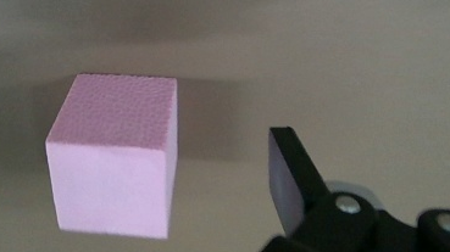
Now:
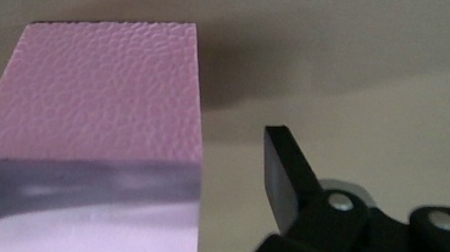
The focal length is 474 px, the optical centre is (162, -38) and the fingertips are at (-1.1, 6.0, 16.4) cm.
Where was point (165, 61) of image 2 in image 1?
[155, 99]
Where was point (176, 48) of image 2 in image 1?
[162, 92]
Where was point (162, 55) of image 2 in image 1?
[154, 96]
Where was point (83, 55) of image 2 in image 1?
[109, 93]
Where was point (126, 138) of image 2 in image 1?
[130, 137]
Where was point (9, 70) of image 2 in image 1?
[67, 99]
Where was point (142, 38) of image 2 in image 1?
[143, 85]
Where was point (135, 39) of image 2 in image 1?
[139, 86]
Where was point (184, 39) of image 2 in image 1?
[168, 87]
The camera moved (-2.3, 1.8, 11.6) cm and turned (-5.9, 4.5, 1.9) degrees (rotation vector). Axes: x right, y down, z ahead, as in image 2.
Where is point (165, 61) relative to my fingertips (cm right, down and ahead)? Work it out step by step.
Same point in image 1: (155, 99)
Lens distortion: small
With the camera's turn undone = (155, 99) rotated by (5.9, -4.5, -1.9) degrees = (122, 49)
Disparity in x = 122 - 165 = -43 px
Pixels from centre = 122 - 162 = -40 px
Depth = (focal length * move right - pixels from centre * move ahead) / disparity = (474 * (-2.3) - (-40) * 11.6) / (-43) = (-1090.2 - (-464)) / (-43) = -626.2 / (-43) = 14.6 cm
Right of the camera = (x - centre x) * depth / focal length = (165 - 162) * 14.6 / 474 = 0.1 cm
Down from the camera = (y - centre y) * depth / focal length = (61 - (-38)) * 14.6 / 474 = 3.0 cm
From the fingertips = (right, down, depth) - fingertips = (0.1, 3.0, 14.6) - (-1.1, 6.0, 16.4) = (1.2, -3.0, -1.8) cm
If I closed now, would that point be between the fingertips? no
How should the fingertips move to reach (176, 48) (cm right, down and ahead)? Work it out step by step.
Same point in image 1: (162, 92)
Lens distortion: small
With the camera's turn undone = (162, 92) rotated by (5.9, -4.5, -1.9) degrees = (129, 42)
Disparity in x = 129 - 176 = -47 px
Pixels from centre = 129 - 162 = -33 px
Depth = (focal length * move right - pixels from centre * move ahead) / disparity = (474 * (-2.3) - (-33) * 11.6) / (-47) = (-1090.2 - (-382.8)) / (-47) = -707.4 / (-47) = 15.1 cm
Right of the camera = (x - centre x) * depth / focal length = (176 - 162) * 15.1 / 474 = 0.4 cm
Down from the camera = (y - centre y) * depth / focal length = (48 - (-38)) * 15.1 / 474 = 2.7 cm
From the fingertips = (right, down, depth) - fingertips = (0.4, 2.7, 15.1) - (-1.1, 6.0, 16.4) = (1.5, -3.3, -1.3) cm
If I closed now, would that point be between the fingertips? no
